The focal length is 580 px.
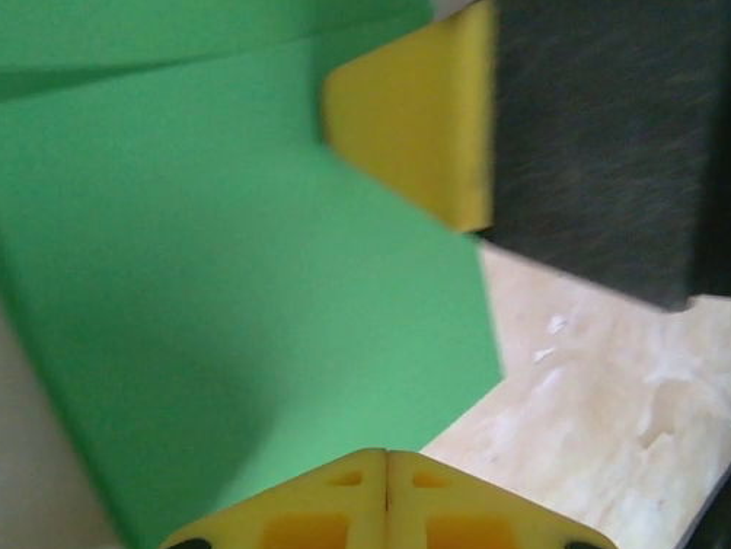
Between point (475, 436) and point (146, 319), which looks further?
point (475, 436)

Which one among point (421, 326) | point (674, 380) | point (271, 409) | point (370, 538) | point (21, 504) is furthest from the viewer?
point (674, 380)

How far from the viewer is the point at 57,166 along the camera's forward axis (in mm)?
83

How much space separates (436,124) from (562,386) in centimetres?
12.1

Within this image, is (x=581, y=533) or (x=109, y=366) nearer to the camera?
(x=581, y=533)

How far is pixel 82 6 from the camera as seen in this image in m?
0.083

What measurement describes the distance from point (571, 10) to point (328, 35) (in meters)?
0.051

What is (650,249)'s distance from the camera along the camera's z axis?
0.085m

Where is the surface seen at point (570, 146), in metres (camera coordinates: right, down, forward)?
(0.030, -0.018, 0.082)

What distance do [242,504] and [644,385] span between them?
0.190m

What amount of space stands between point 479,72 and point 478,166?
0.044ft

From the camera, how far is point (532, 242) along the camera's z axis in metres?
0.088

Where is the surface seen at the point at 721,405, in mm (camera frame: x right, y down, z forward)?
(177, 65, 277)

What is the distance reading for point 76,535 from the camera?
3.57 inches

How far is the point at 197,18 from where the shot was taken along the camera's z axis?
9.4cm

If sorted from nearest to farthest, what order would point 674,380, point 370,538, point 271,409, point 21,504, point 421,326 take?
point 370,538 → point 21,504 → point 271,409 → point 421,326 → point 674,380

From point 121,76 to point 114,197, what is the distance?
0.060 feet

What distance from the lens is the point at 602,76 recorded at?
3.04 inches

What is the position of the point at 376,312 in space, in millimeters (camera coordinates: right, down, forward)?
(2, 8, 126)

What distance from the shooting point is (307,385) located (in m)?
0.116

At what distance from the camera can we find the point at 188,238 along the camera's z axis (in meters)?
0.097

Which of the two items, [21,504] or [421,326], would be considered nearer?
[21,504]
